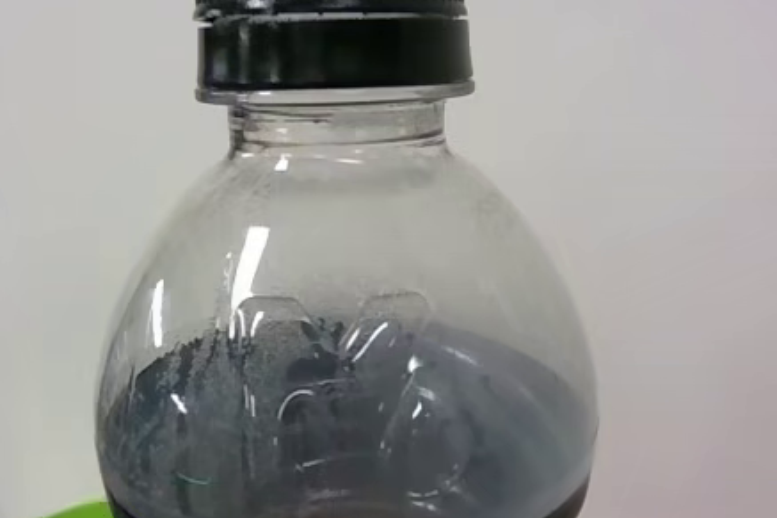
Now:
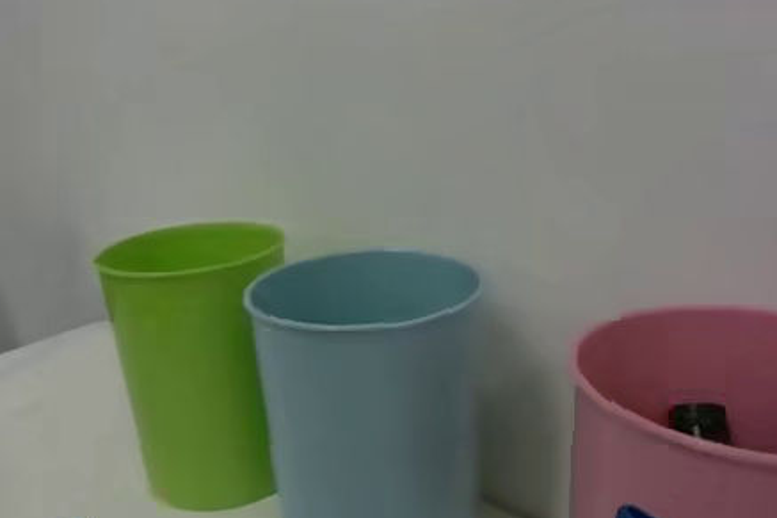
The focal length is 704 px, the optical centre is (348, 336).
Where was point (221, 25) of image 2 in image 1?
[58, 302]
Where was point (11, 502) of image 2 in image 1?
out of view
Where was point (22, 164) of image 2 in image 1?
out of view
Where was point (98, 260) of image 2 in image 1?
out of view
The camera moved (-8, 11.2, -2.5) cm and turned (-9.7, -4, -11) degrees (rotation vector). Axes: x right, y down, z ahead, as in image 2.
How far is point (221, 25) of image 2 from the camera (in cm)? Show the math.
In image 1: (58, 302)
Lens distortion: small
Without the rotation = (58, 302) rotated by (9.7, 4, 11) degrees = (129, 133)
Shift in y = 133 − 25 = 108 px
Pixels from centre = 133 − 336 = -203 px
Depth = (focal length × move down − pixels from centre × move ahead) / shift = (704 × 11.2 − (-203) × (-2.5)) / 108 = (7884.8 − 507.5) / 108 = 7377.3 / 108 = 68.3 cm
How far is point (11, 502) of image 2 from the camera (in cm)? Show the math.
In image 1: out of view, so can't triangulate
Depth ≈ 64.7 cm
